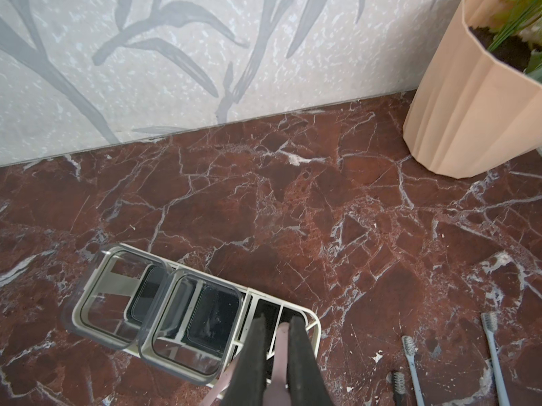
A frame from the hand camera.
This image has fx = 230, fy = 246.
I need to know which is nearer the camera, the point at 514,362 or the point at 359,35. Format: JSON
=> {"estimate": "point at 514,362"}
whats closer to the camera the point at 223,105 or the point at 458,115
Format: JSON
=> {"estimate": "point at 458,115"}
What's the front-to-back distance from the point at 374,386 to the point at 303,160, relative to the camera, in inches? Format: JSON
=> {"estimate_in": 5.0}
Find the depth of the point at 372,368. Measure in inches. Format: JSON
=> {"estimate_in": 11.1}
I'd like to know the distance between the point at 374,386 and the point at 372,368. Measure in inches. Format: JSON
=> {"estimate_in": 0.7}
